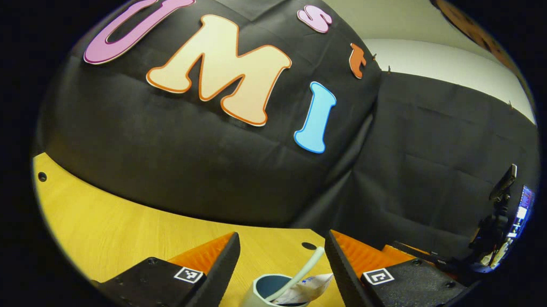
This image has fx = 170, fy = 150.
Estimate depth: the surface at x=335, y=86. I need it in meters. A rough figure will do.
0.71 m
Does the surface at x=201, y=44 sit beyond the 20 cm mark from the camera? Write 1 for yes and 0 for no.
1
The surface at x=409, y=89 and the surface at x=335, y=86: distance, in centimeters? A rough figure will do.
59 cm
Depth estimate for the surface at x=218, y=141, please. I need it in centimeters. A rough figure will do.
44 cm
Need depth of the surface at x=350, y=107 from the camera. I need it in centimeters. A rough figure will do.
81 cm
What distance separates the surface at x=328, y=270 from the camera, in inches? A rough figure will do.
13 in
